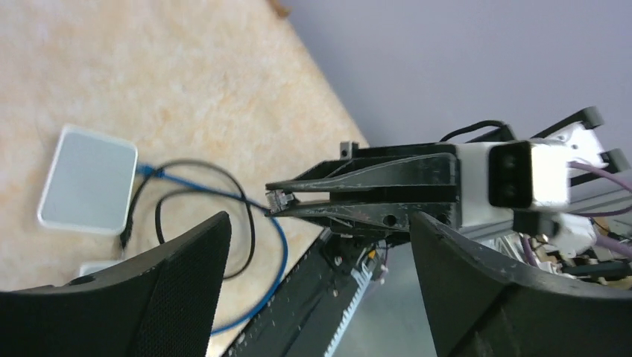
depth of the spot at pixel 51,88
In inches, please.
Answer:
13.4
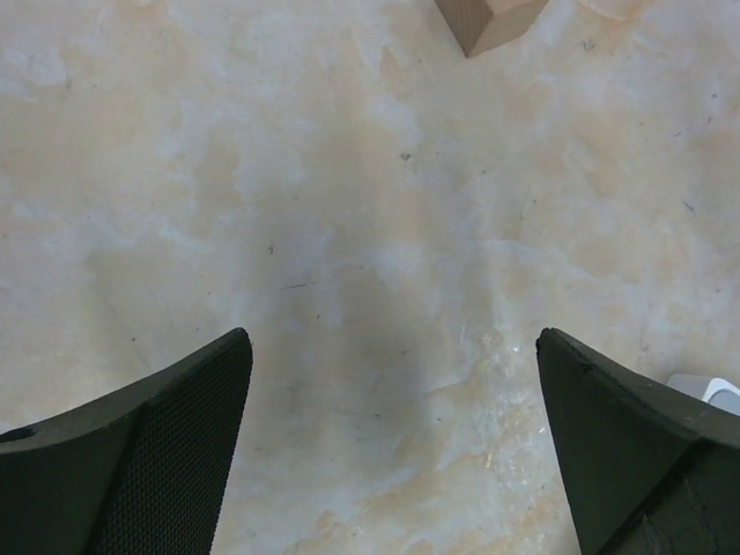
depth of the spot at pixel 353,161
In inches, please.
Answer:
7.6
